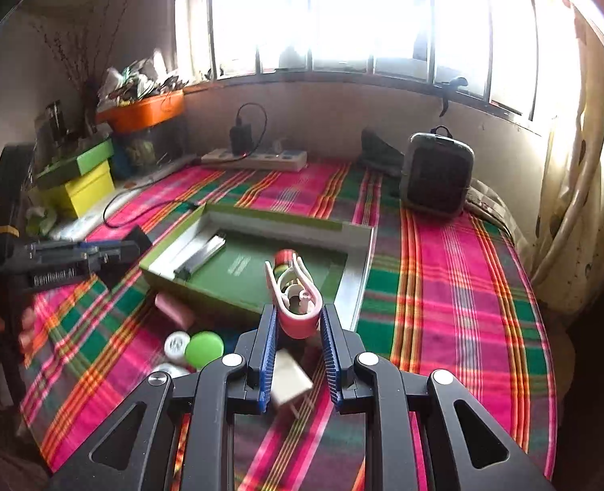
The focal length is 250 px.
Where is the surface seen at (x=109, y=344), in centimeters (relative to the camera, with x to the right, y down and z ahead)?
(-21.0, 10.7, 19.2)

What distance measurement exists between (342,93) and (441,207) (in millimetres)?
336

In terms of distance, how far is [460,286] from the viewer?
10.07 inches

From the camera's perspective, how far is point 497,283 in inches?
10.00

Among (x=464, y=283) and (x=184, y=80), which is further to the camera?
(x=184, y=80)

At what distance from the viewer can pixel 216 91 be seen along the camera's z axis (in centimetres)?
56.1

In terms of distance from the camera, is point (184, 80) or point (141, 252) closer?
point (141, 252)

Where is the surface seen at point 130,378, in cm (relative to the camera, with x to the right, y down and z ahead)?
(-16.3, 12.6, 16.8)

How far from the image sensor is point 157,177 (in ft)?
1.811

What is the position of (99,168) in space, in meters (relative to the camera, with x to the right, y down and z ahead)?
(-0.505, -0.196, 0.442)

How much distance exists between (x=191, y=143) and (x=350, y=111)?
48.9 centimetres

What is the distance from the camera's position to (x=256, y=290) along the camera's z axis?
257 mm

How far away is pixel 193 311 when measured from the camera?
23.5cm

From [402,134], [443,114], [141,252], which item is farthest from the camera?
[402,134]

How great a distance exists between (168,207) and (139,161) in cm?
30.5

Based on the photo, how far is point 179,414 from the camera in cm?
5.9

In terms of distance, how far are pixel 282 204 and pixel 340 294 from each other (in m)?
0.205

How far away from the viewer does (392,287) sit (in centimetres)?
26.1

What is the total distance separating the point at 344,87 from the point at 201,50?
50.9cm

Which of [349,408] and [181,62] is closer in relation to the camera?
[349,408]

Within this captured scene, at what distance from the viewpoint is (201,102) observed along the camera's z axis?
58.6 centimetres

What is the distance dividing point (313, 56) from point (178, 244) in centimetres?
50.4

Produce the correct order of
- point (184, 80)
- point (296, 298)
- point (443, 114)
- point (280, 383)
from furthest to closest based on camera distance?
point (184, 80) > point (443, 114) > point (280, 383) > point (296, 298)
